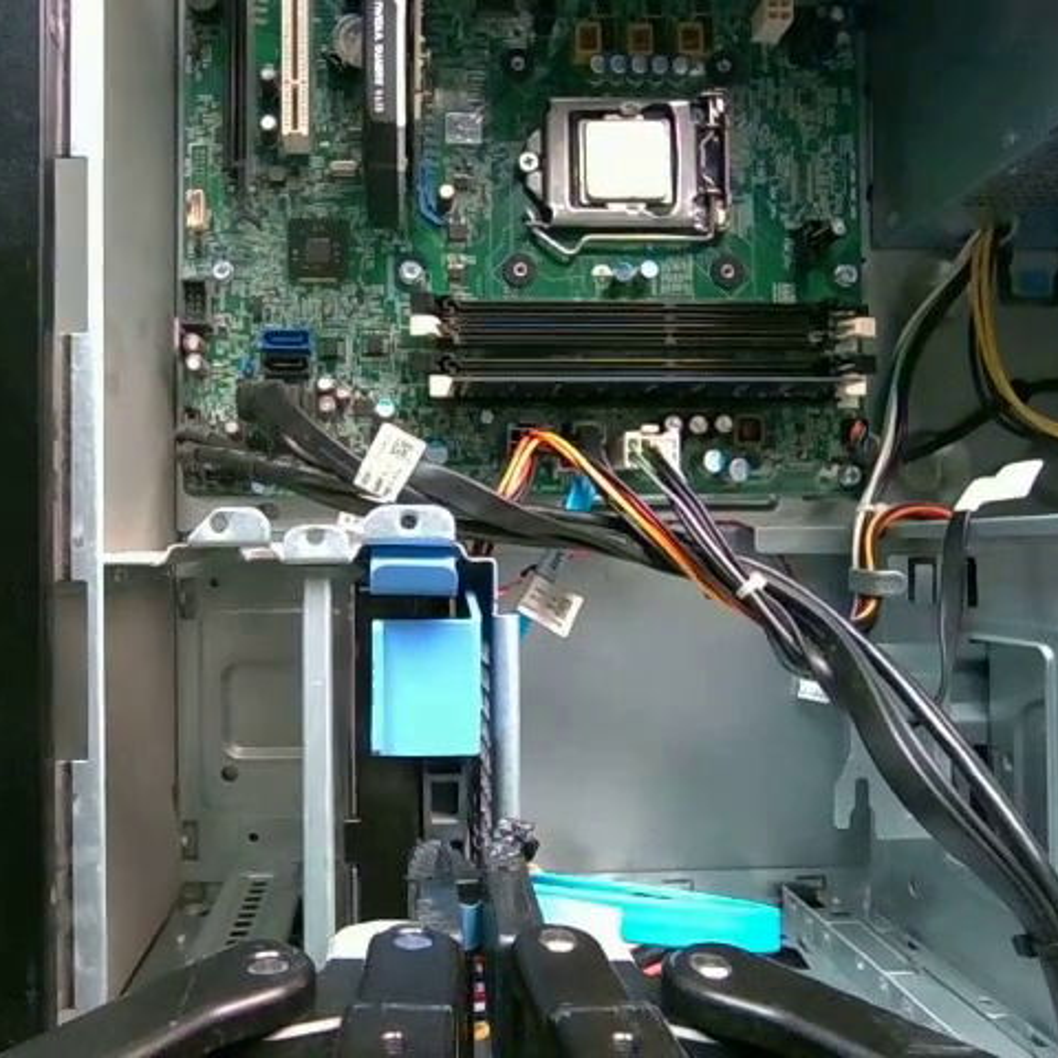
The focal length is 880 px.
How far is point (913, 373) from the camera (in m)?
0.314
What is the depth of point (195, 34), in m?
0.308
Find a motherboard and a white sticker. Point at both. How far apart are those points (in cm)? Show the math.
Motherboard: at (481, 221), depth ≈ 31.1 cm
White sticker: at (393, 457), depth ≈ 23.6 cm
Difference in the image plane ≈ 9.6 cm
Depth difference = 31.1 − 23.6 = 7.5 cm
Straight-line distance = √(difference in the image plane² + depth difference²) = √(9.6² + 7.5²) = 12.2 cm
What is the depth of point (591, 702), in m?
0.329
